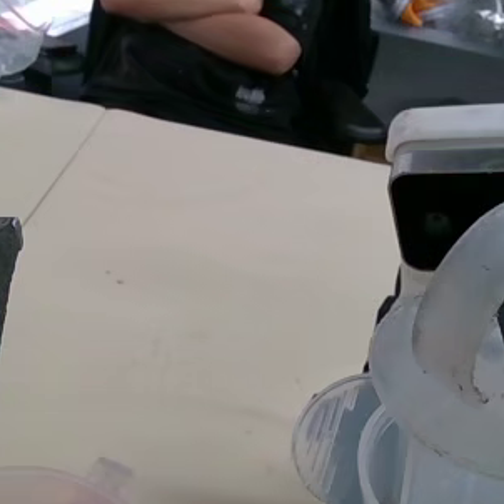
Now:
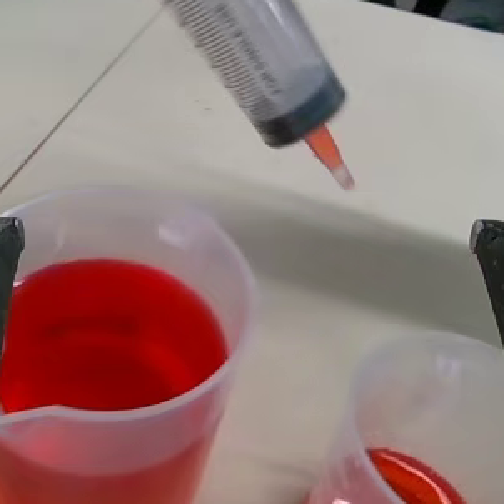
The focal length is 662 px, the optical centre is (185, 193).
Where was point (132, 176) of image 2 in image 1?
[43, 373]
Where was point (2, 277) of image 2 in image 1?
on the gripper
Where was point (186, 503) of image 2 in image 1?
out of view
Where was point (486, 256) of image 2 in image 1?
on the gripper
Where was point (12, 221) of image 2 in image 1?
on the gripper
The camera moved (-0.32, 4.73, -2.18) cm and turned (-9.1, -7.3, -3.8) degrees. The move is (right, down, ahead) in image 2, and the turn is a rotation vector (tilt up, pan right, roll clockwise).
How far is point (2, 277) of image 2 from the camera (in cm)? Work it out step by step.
In image 1: it moves with the camera, so can't triangulate
Depth by eye: about 9.3 cm
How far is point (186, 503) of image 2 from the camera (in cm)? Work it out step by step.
In image 1: out of view, so can't triangulate
Depth by eye: about 23.7 cm
